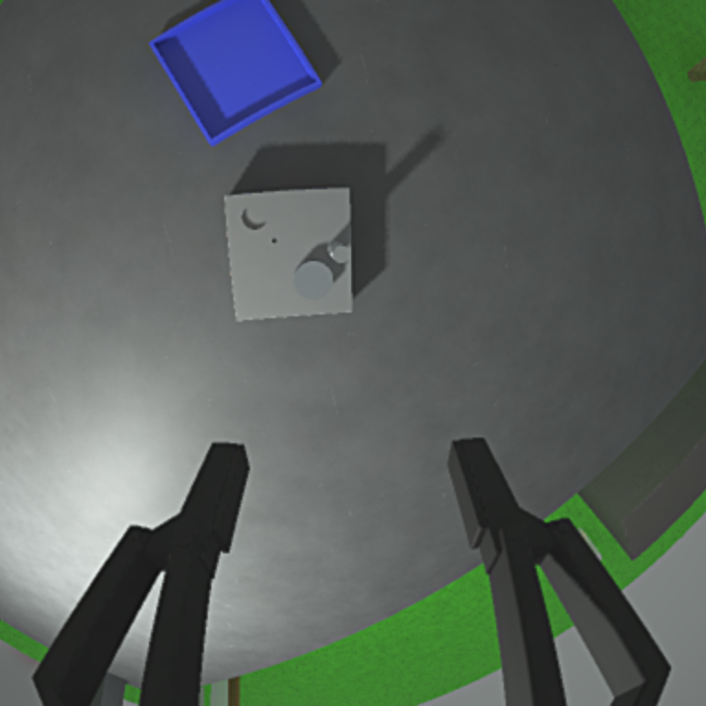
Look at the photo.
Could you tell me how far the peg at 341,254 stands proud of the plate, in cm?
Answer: 3.8 cm
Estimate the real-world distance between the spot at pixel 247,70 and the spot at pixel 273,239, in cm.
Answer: 16.6 cm
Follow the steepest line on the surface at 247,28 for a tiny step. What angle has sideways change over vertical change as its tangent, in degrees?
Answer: 90°
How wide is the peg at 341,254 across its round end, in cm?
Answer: 1.4 cm
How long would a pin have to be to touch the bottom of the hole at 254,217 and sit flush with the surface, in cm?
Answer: 0.3 cm
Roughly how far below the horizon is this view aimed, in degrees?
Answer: 65°
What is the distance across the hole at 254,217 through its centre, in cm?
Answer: 2.2 cm
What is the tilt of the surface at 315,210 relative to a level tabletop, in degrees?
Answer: 0°
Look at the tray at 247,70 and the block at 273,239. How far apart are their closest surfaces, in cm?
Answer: 5.0 cm
